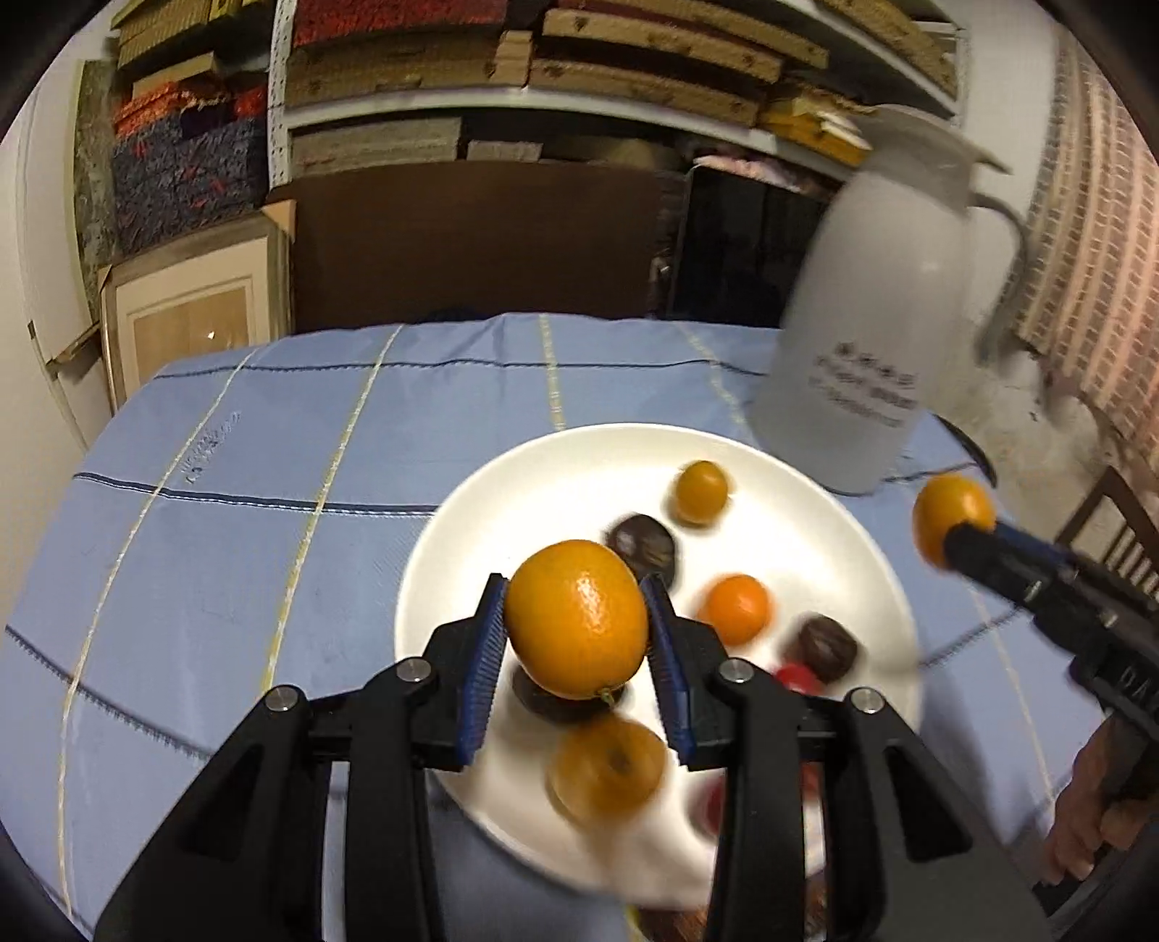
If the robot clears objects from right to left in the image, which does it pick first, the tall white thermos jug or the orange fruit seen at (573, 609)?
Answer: the tall white thermos jug
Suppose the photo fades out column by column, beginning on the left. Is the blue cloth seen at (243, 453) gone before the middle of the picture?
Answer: yes
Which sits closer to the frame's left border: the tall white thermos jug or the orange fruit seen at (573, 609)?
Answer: the orange fruit
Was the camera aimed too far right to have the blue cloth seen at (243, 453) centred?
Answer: yes
